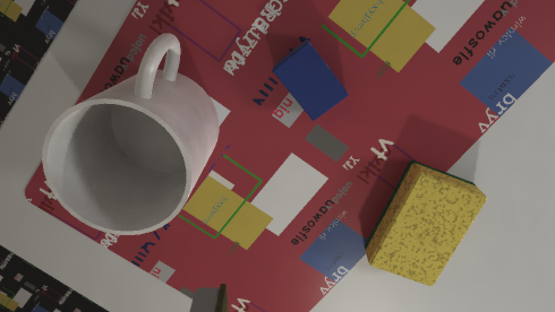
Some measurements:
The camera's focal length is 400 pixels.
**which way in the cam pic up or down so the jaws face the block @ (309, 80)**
up

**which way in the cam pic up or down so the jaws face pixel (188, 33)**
up

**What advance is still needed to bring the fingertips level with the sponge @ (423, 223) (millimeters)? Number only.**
192

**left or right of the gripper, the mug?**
left

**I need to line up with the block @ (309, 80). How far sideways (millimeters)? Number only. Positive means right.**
-10

